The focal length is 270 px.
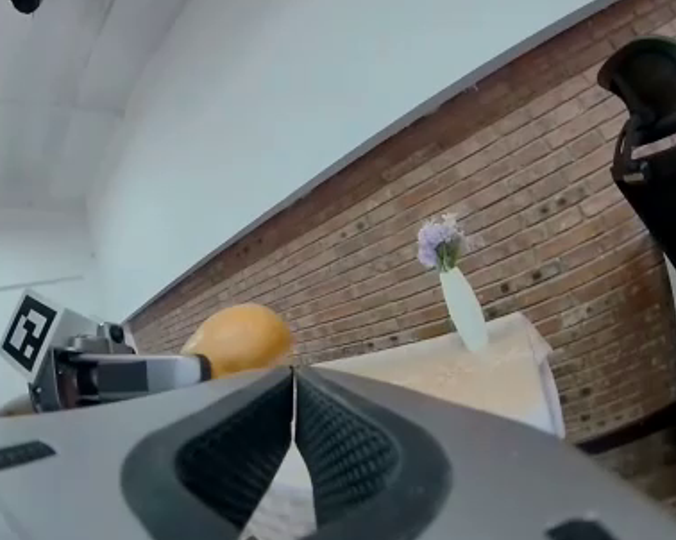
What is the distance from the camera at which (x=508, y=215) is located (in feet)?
2.741

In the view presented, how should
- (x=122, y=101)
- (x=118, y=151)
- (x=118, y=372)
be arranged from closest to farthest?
(x=118, y=372) → (x=122, y=101) → (x=118, y=151)

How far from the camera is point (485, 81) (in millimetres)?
760

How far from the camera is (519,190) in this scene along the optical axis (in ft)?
2.631

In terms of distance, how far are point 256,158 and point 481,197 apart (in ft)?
3.026

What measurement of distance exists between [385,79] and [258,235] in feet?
3.115

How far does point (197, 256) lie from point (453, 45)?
1.561 meters

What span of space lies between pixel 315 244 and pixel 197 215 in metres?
0.735

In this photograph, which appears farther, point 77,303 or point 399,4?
point 77,303

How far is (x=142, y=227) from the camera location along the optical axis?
5.768ft

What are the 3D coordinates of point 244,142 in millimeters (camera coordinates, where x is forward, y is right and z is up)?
(1116, -429, 597)

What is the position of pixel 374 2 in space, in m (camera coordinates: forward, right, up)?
(0.723, 0.179, 0.969)

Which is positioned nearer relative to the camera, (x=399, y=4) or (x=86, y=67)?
(x=399, y=4)

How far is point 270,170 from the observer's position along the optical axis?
107.4cm

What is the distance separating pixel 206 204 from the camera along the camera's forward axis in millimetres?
1314

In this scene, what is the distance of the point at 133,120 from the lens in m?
1.643

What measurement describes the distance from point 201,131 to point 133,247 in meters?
1.324

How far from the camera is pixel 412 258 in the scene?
1.018 meters

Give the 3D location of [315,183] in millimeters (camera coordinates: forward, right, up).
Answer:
(1046, -85, 349)

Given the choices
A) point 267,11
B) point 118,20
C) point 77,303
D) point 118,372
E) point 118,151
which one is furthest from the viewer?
point 77,303

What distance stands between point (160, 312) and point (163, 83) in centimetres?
192.2

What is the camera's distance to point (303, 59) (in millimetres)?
899

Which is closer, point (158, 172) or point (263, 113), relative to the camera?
point (263, 113)
